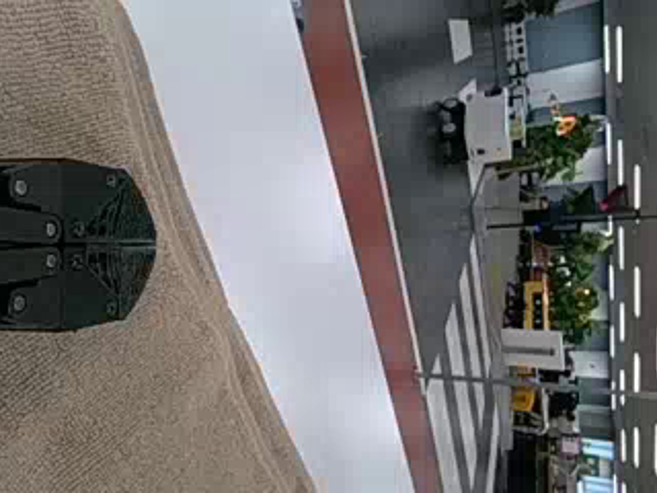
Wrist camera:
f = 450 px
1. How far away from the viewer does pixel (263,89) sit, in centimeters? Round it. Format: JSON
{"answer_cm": 35}
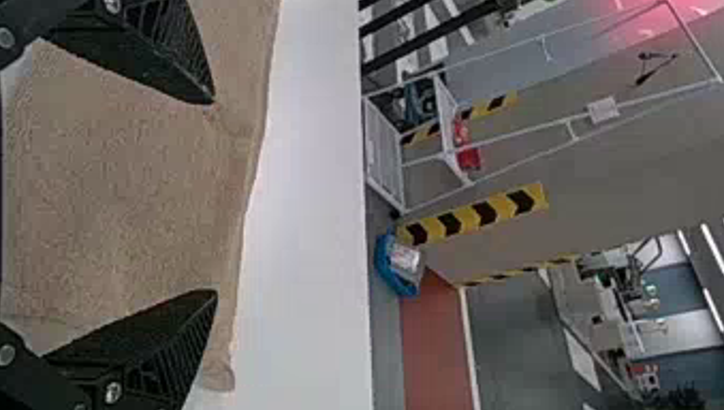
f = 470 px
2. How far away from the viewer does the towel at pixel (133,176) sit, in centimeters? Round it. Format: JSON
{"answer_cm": 28}
